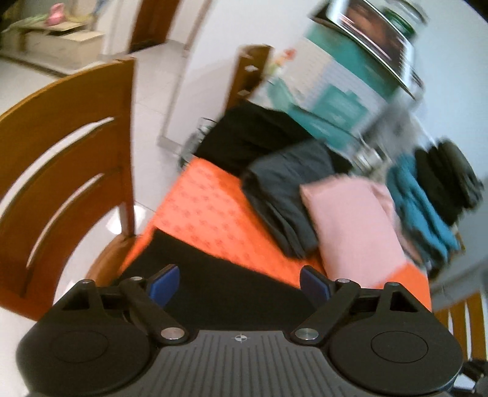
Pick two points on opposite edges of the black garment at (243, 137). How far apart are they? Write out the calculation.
True size ~ 16.2 cm
Edge pixels: (204, 159), (287, 114)
Size in the image = sqrt((287 - 204)**2 + (159 - 114)**2) = 94 px
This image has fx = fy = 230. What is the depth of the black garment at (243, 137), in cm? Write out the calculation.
Depth = focal length * true size / size in the image = 230 * 16.2 / 94 = 39.6 cm
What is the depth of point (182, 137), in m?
1.328
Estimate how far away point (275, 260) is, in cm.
34.4
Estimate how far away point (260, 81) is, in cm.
77.2
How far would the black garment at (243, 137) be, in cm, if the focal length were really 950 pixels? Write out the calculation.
Depth = focal length * true size / size in the image = 950 * 16.2 / 94 = 163.7 cm
